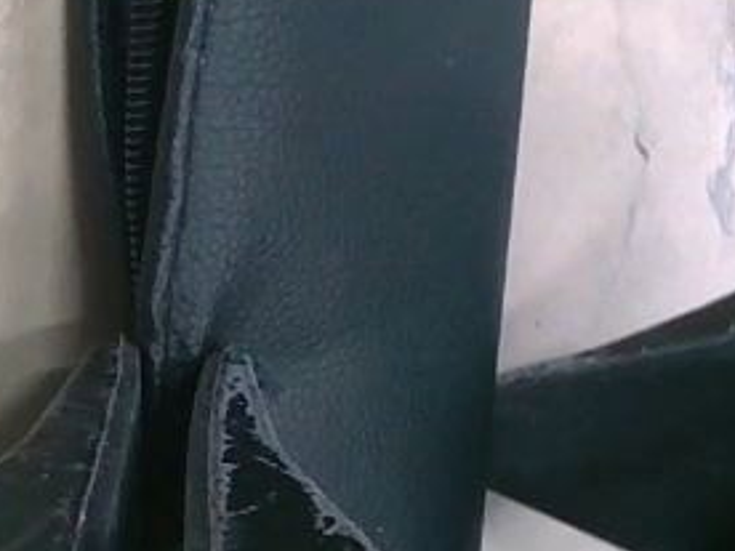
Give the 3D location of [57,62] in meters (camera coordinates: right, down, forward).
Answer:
(-0.042, -0.029, 0.151)

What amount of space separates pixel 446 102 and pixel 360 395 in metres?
0.052

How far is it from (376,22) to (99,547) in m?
0.113

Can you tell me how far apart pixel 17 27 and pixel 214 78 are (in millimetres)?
27

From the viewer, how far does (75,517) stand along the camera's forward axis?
0.088 metres

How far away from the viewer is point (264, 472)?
0.328 ft

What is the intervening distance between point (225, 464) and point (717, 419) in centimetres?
15.7

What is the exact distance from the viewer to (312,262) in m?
0.169

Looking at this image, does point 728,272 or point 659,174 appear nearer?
point 659,174

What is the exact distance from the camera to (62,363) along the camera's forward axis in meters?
0.157

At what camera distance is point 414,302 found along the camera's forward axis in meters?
0.191

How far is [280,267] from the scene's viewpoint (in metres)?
0.163

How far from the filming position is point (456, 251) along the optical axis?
0.658 ft

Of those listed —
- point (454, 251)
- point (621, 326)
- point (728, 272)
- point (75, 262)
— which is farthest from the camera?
point (728, 272)

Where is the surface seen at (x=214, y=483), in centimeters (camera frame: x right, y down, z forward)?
(-1.3, 1.7, 9.7)

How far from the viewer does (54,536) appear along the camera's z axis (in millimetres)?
85

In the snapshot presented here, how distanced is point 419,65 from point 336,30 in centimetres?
2.2

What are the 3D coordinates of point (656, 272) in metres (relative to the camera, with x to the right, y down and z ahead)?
(0.084, -0.001, 0.351)

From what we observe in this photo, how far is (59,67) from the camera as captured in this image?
0.494 feet

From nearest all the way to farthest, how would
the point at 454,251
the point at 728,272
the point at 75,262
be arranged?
the point at 75,262, the point at 454,251, the point at 728,272

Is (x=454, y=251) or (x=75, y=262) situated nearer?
(x=75, y=262)

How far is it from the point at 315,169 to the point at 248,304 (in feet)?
0.077

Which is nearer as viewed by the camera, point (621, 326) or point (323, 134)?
point (323, 134)
